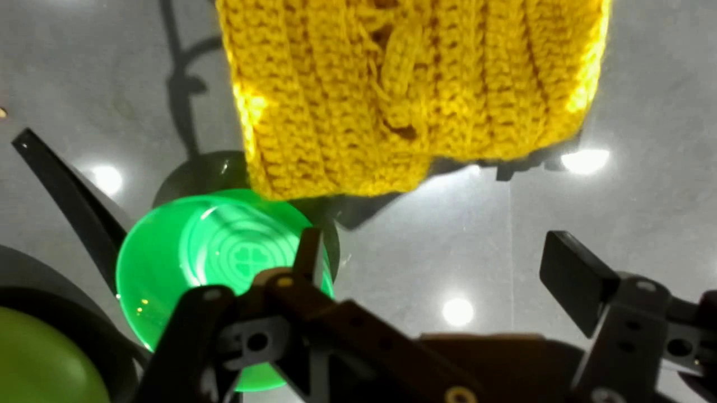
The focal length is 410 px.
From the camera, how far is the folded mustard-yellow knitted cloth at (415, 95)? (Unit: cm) 17.6 centimeters
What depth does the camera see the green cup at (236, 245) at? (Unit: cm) 25.0 centimeters
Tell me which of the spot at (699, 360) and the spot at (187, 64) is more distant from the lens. the spot at (187, 64)
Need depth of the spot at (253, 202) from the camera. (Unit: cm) 21.5 centimeters
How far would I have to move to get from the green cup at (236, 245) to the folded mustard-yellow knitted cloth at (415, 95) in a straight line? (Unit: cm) 14.3 centimeters
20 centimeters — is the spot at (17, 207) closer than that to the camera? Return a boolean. false
